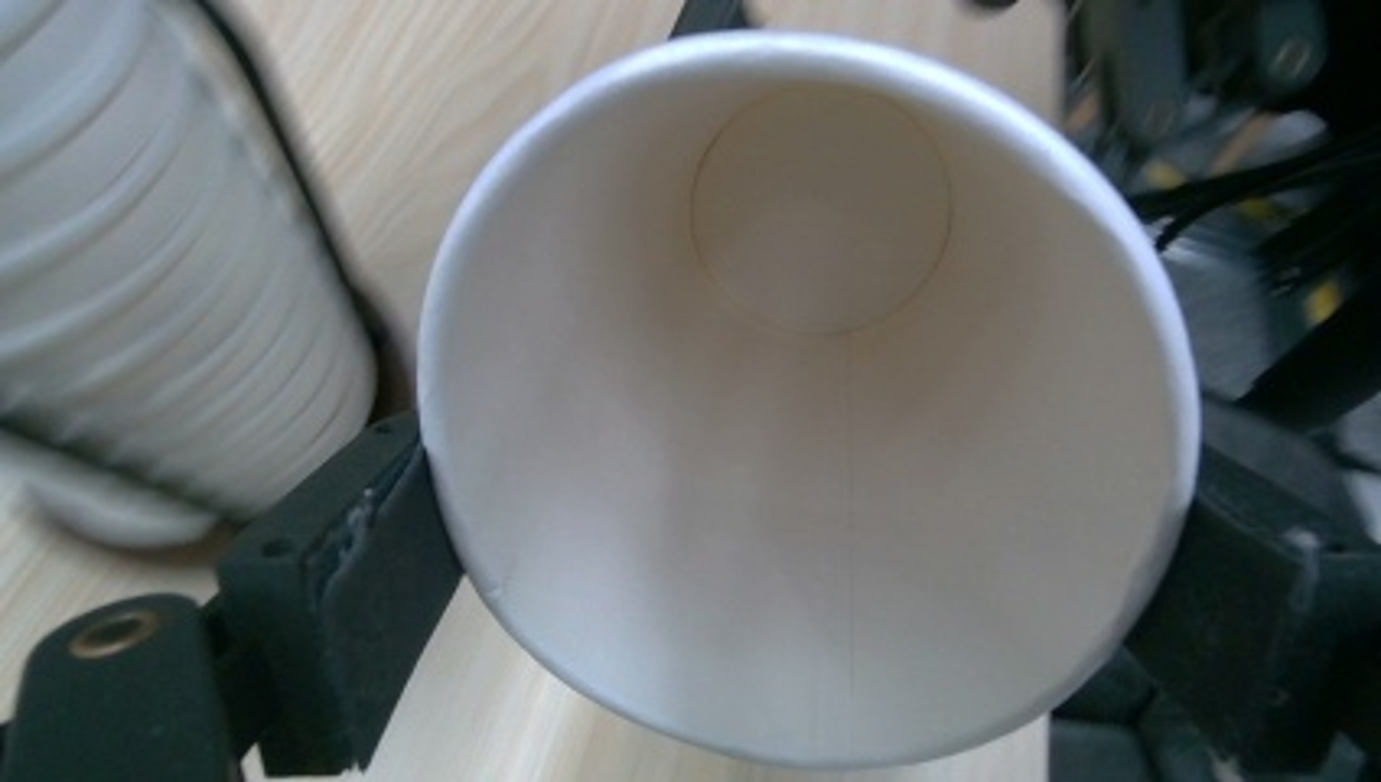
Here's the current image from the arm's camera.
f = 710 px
* **the cup width (real) (centimeters):** 7.8
